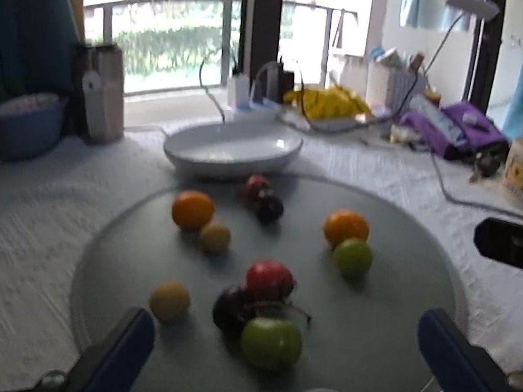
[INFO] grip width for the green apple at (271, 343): 0.033 metres
